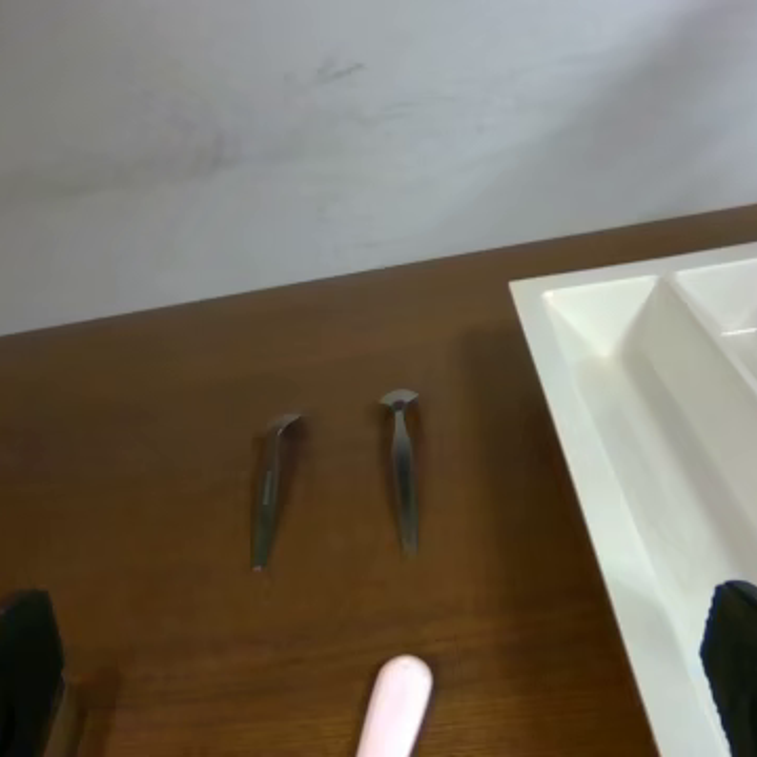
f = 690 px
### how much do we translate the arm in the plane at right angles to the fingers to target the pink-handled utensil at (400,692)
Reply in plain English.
0.5 centimetres to the right and 14.6 centimetres down in the end effector's frame.

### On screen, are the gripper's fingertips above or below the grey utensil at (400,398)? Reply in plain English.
The gripper's fingertips appear below the grey utensil at (400,398) in the image.

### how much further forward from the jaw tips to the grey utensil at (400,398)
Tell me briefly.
31.2 centimetres ahead.

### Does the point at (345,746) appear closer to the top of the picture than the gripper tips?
No.

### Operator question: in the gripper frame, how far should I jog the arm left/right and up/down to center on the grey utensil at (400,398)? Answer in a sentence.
Aligning the claw with the grey utensil at (400,398) in gripper coordinates takes 0.8 centimetres to the right and 12.8 centimetres down.

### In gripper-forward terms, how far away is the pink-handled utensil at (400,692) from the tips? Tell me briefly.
The pink-handled utensil at (400,692): 10.8 centimetres.

